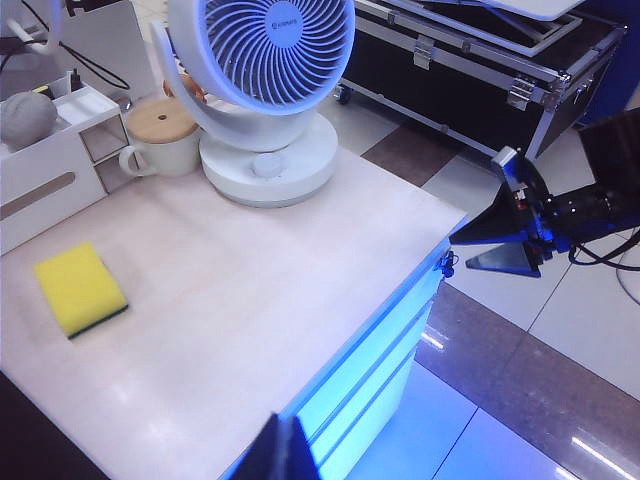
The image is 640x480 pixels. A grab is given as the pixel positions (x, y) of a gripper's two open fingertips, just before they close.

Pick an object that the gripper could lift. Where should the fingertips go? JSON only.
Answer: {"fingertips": [[42, 311], [120, 273]]}

